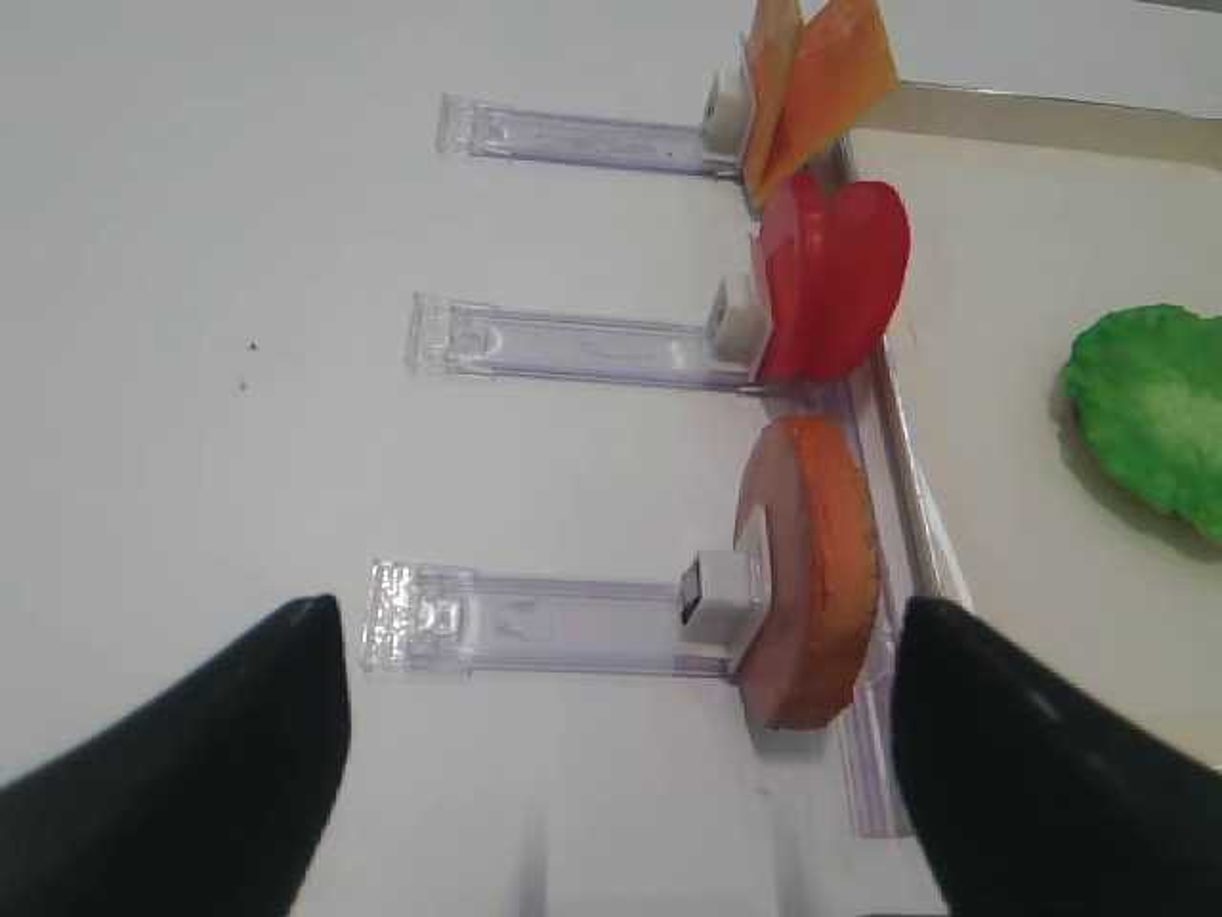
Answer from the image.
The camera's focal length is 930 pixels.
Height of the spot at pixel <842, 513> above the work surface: 9 cm
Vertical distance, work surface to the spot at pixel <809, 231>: 7 cm
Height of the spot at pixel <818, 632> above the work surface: 8 cm
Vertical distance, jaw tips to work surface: 19 cm
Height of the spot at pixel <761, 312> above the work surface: 4 cm
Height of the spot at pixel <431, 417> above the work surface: 0 cm
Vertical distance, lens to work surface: 31 cm
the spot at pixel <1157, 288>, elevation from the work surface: 0 cm
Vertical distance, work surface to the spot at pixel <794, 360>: 3 cm
